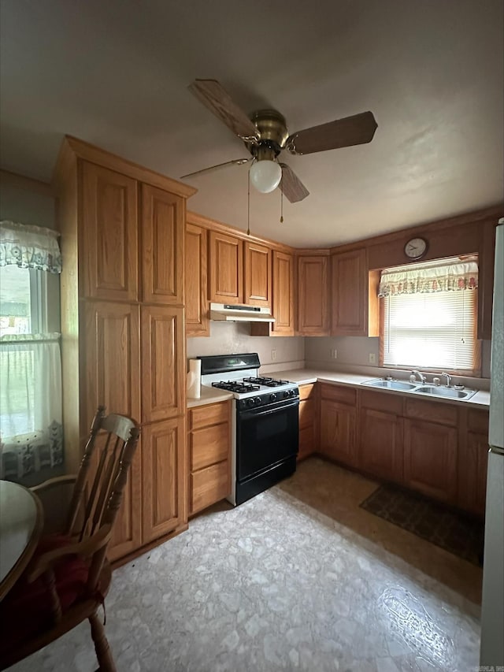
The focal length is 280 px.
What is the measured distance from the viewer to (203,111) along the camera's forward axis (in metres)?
1.24

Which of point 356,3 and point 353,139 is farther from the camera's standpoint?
point 353,139

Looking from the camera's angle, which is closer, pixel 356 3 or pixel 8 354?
pixel 356 3

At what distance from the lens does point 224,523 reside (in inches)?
84.0

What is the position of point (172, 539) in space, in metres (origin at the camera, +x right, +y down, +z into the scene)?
(-0.55, 1.40, 1.95)

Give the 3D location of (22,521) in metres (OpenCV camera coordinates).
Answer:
(-0.82, 0.66, 1.00)

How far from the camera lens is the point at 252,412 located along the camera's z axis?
2.40m

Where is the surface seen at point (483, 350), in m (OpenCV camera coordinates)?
(2.10, 0.14, 2.56)

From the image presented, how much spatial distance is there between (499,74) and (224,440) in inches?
99.3

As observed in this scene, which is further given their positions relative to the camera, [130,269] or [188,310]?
[188,310]

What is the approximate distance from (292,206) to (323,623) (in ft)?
8.48

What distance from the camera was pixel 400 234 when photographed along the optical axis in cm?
281

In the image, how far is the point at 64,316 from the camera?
1.81 meters

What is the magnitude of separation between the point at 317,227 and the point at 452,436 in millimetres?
2120

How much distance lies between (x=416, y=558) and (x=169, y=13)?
2.89 metres

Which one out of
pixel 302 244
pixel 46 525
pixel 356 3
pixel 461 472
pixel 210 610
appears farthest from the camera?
pixel 302 244

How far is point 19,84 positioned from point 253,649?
260cm

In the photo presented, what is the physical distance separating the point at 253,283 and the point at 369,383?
5.19 feet

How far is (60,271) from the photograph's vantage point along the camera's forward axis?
1.81m

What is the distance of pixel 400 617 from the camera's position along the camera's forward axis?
56.2 inches

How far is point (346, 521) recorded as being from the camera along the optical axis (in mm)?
2139

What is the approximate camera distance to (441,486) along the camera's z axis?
90.9 inches

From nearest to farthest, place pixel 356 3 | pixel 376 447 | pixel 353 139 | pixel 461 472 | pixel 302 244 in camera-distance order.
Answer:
1. pixel 356 3
2. pixel 353 139
3. pixel 461 472
4. pixel 376 447
5. pixel 302 244
